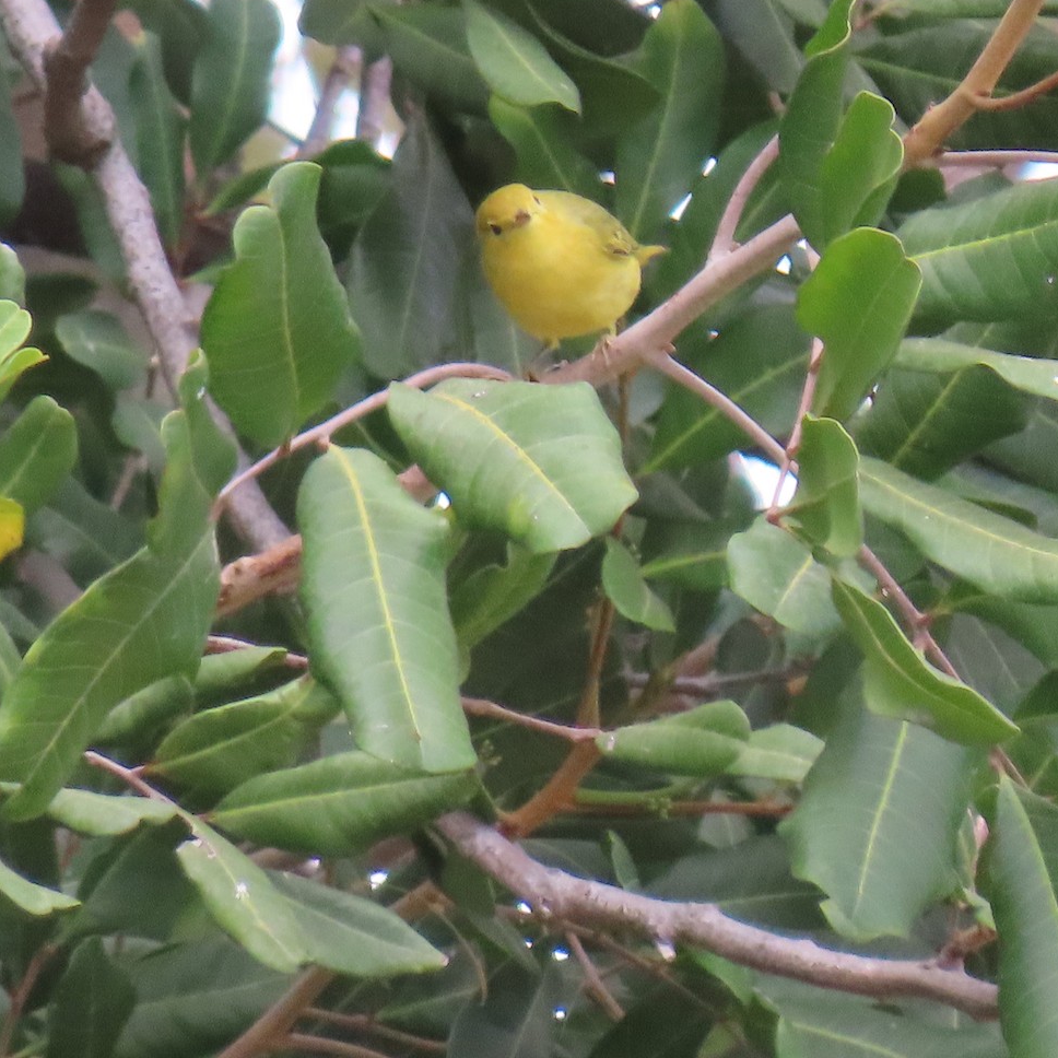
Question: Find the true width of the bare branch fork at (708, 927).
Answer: 1.7 centimeters.

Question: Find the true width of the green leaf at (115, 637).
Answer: 5.3 centimeters.

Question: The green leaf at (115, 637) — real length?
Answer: 16.4 centimeters.

